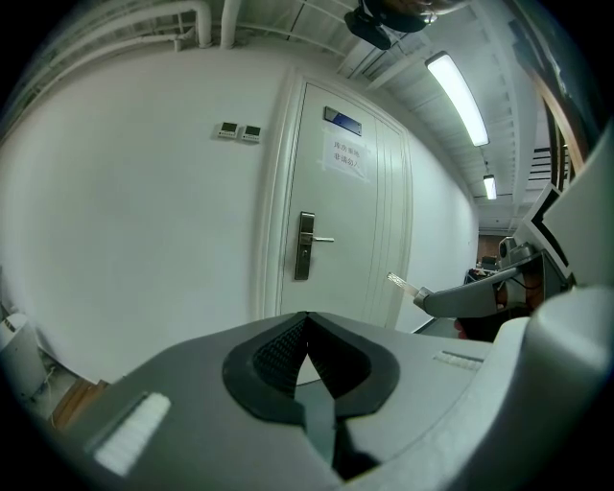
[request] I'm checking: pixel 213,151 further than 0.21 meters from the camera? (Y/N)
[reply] Y
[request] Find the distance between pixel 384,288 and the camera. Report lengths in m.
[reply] 0.953 meters
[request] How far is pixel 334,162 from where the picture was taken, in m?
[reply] 0.724 meters
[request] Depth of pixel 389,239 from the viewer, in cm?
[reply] 93.3 centimeters
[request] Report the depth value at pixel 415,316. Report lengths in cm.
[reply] 122.0 centimeters
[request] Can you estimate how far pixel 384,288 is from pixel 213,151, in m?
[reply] 1.278 meters
